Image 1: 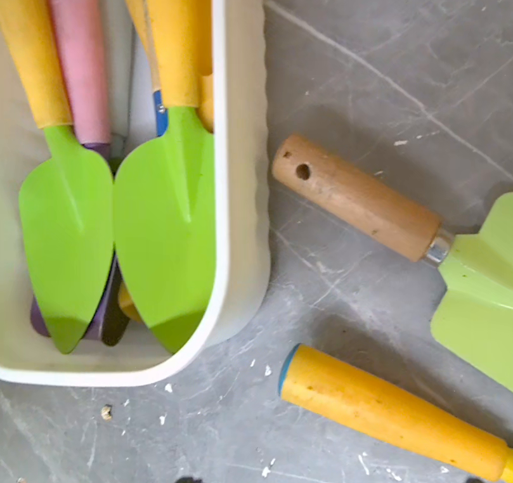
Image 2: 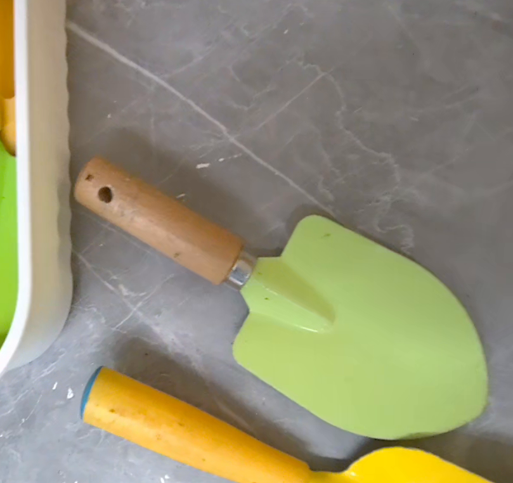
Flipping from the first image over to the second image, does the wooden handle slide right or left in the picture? left
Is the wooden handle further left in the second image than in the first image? yes
